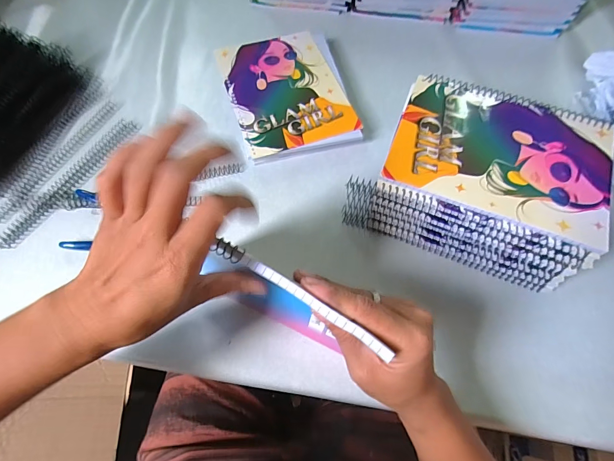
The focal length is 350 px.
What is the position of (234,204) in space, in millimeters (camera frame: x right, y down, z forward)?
(-43, -15, 202)

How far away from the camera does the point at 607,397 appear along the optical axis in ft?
1.167

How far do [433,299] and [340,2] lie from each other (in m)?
0.484

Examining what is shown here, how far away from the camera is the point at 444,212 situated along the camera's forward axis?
34.2cm

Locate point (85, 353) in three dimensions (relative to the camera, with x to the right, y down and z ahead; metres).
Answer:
(-0.128, 0.071, 0.191)

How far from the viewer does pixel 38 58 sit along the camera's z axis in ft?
1.414

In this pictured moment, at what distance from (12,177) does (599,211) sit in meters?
0.633

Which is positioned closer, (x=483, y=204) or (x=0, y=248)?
(x=483, y=204)

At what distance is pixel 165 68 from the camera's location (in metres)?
0.503

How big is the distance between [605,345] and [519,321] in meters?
0.083

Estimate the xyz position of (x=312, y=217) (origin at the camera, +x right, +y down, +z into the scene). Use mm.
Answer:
(5, -15, 414)

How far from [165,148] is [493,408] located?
35.9 centimetres

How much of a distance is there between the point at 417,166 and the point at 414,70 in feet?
0.794

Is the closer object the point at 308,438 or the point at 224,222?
the point at 224,222

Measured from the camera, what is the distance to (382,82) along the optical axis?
1.668 ft

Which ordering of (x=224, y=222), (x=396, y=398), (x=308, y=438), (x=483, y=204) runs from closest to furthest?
(x=224, y=222)
(x=396, y=398)
(x=483, y=204)
(x=308, y=438)

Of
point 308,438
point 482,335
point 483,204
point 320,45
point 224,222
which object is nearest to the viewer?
point 224,222

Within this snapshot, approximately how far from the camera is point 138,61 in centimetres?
50.7

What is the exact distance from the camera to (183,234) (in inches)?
7.37

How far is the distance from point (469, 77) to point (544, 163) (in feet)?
0.745

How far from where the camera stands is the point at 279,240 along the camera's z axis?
398 millimetres

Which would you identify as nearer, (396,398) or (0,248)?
(396,398)

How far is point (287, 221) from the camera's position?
16.14 inches
